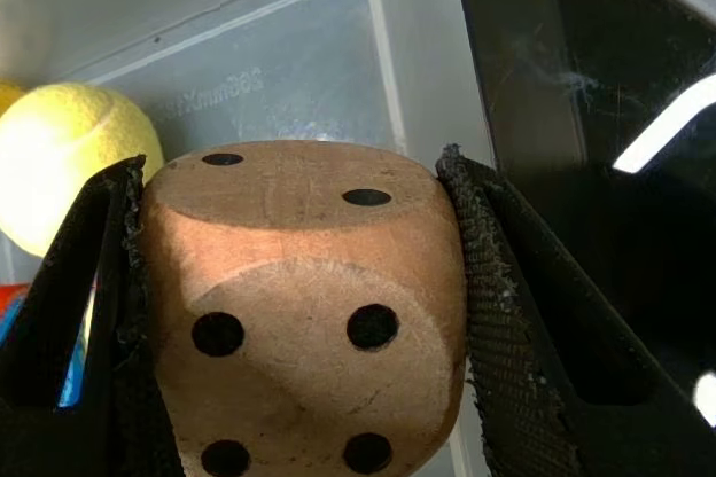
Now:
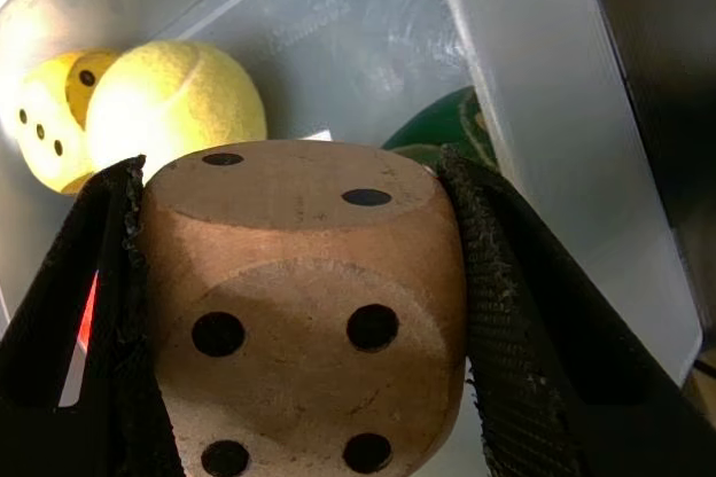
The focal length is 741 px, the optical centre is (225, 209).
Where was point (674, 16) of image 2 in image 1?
[544, 140]
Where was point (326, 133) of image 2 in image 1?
hidden
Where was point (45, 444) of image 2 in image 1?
on the gripper
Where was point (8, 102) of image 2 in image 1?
out of view
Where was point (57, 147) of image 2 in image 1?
out of view
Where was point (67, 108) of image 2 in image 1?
out of view
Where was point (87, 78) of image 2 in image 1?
out of view
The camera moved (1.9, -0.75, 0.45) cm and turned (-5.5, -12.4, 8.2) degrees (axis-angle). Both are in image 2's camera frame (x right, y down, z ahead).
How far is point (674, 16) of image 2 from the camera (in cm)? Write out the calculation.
In image 1: (544, 140)
Lens distortion: small
With the camera's turn undone = (544, 140) rotated by (5.5, 12.4, -8.2) degrees = (744, -11)
Shift in x = 744 - 674 = 70 px
Pixels from centre = 744 - 225 = 519 px
Depth = (focal length × move right - pixels from centre × move ahead) / shift = (741 × 1.9 - 519 × 0.45) / 70 = (1407.9 - 233.55) / 70 = 1174.35 / 70 = 16.8 cm
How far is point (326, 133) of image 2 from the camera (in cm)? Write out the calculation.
In image 1: hidden, so can't triangulate
Estimated depth ≈ 25.9 cm
